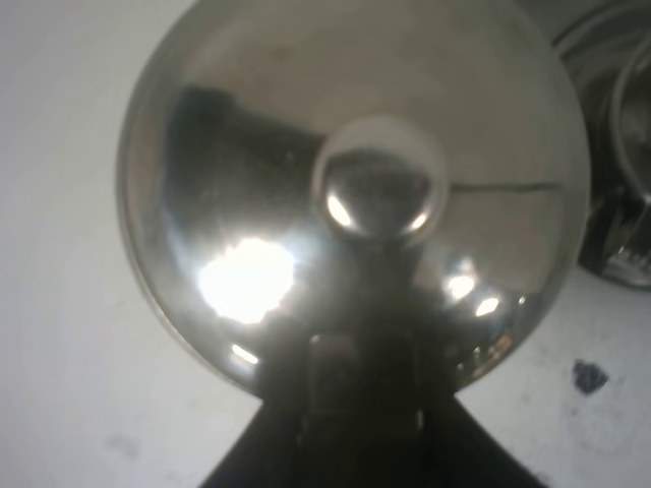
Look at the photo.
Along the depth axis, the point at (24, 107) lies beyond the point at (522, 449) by 1.2 in.
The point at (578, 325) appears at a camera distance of 8.0 in.
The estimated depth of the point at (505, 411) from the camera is 8.1 in.
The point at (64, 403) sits 9.2 in from the camera.
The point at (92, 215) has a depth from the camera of 9.2 in.
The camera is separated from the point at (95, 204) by 9.2 in.
